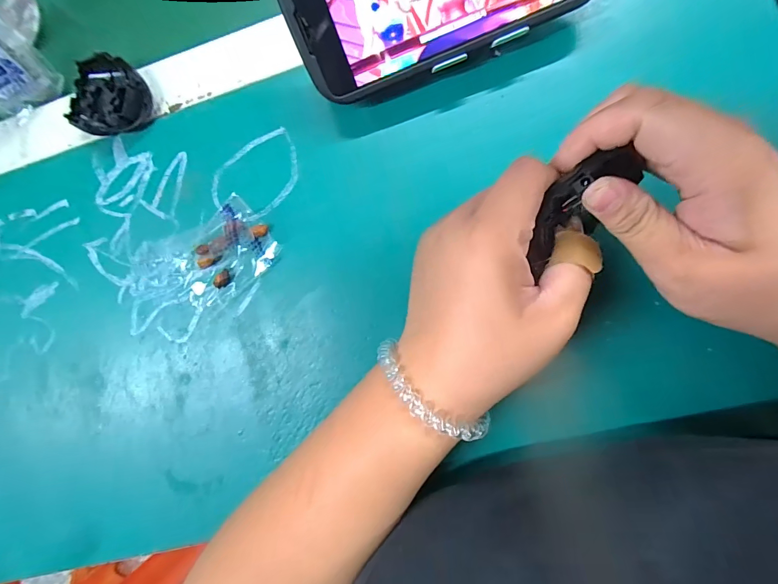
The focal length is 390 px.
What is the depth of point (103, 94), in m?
0.271
